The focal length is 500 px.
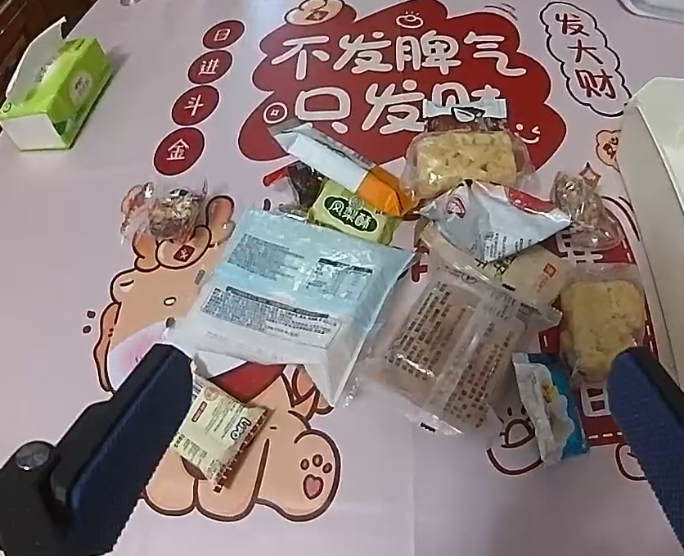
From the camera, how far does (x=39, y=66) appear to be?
465 millimetres

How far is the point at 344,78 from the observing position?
1.638 feet

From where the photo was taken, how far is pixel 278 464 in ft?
1.070

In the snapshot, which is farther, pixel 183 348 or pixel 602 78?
pixel 602 78

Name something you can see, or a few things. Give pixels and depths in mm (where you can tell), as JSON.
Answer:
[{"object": "green tissue box", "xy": [56, 83], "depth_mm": 462}, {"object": "pale blue packet", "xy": [297, 284], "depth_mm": 357}, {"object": "clear-wrapped bar", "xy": [453, 350]}]

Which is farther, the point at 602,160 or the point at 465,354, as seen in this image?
the point at 602,160

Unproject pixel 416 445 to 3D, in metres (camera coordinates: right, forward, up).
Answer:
(0.047, 0.322, -0.113)

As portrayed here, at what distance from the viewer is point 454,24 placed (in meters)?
0.529

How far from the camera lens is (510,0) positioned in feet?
1.793

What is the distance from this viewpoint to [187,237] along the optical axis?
0.418 meters

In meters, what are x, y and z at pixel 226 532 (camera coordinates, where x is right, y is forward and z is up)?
(-0.081, 0.307, -0.175)

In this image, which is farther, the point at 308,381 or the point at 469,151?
the point at 469,151

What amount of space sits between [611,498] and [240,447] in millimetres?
250

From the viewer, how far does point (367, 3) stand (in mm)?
567

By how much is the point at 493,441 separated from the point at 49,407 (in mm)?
345

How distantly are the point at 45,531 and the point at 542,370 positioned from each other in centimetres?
29.9

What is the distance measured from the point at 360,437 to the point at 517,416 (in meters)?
0.107

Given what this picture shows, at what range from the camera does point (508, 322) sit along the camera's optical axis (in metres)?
0.311
